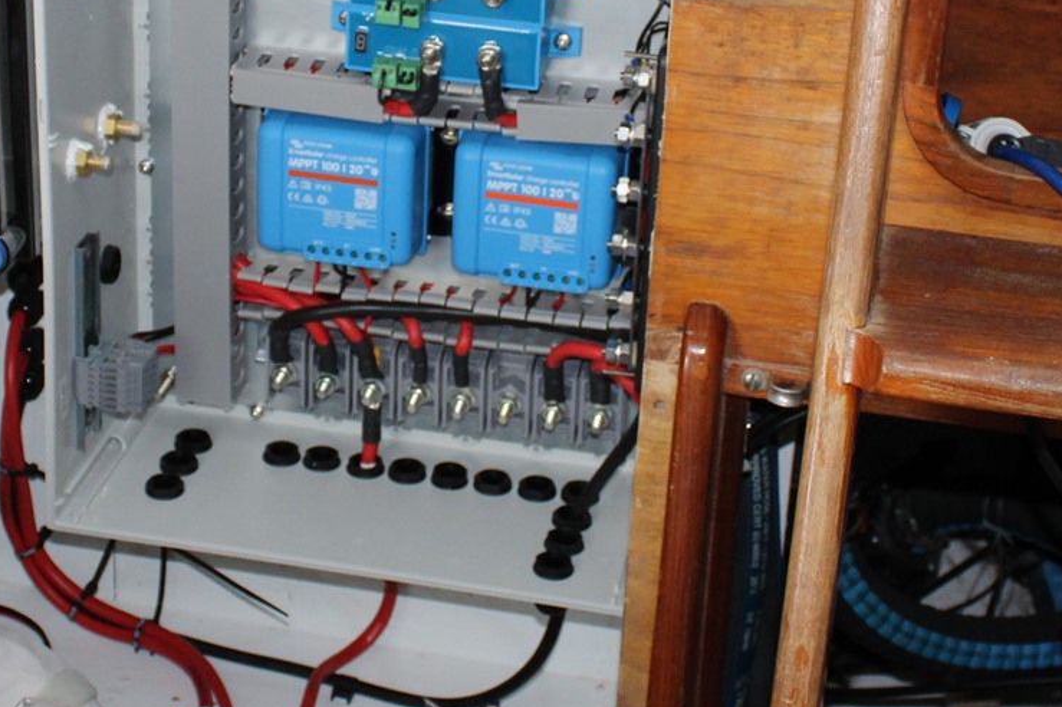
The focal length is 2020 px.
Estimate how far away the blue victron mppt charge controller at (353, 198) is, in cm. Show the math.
Endpoints: (257, 188), (427, 188)
Actual size ≈ 18.8 cm
Size in pixels = 427 − 257 = 170 px
Depth = focal length × actual size / size in pixels = 2020 × 18.8 / 170 = 223.4 cm
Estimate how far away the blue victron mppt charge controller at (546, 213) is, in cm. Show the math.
Endpoints: (453, 213), (615, 213)
Actual size ≈ 17.5 cm
Size in pixels = 615 − 453 = 162 px
Depth = focal length × actual size / size in pixels = 2020 × 17.5 / 162 = 218.2 cm
